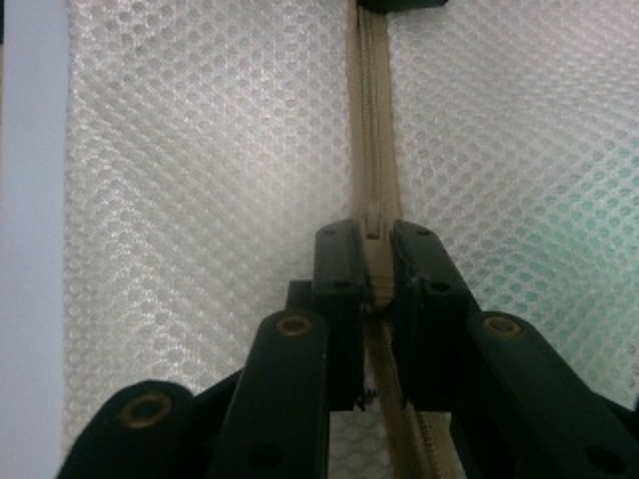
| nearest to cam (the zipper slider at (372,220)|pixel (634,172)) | the zipper slider at (372,220) |
